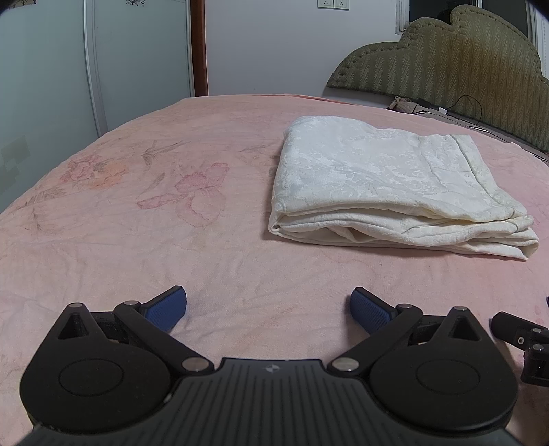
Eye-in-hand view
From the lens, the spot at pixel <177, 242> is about 7.3in away.
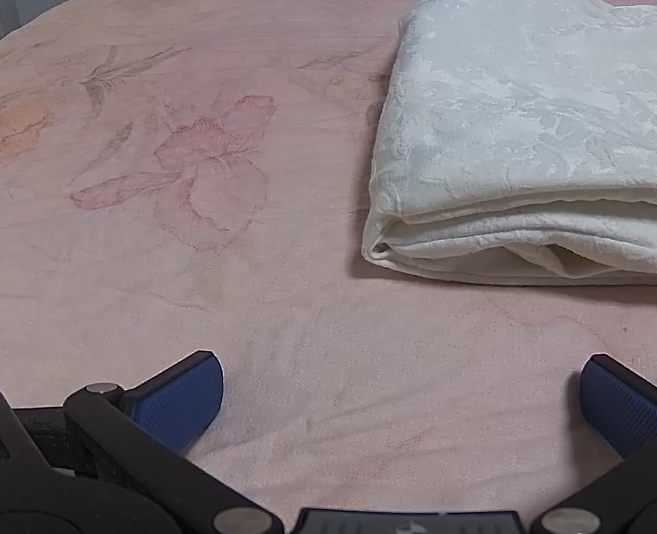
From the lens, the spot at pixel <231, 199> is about 8.5in away.
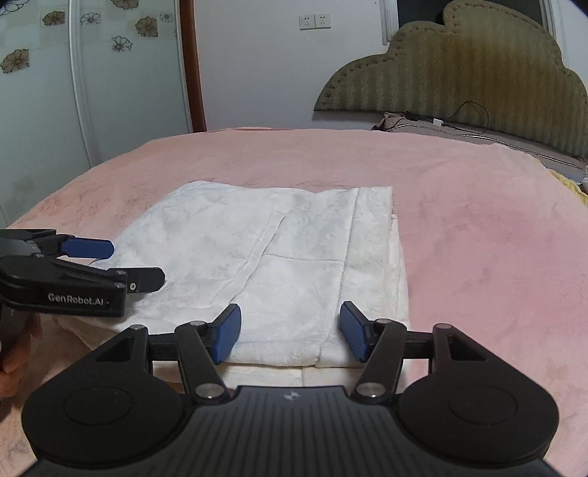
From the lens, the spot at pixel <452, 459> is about 1.3in away.
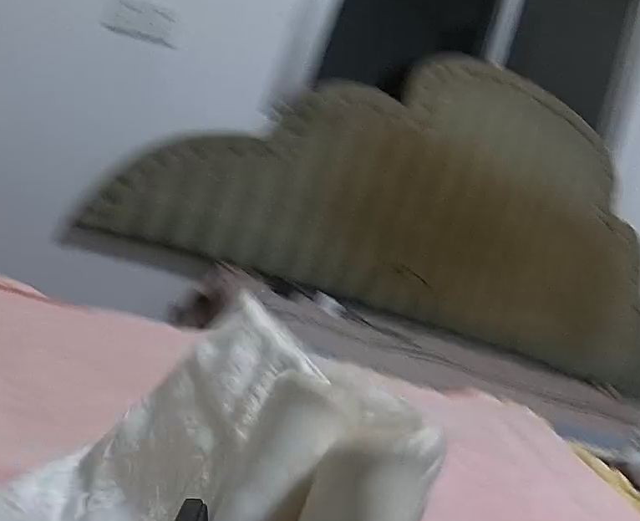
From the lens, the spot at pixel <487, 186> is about 68.2in away.
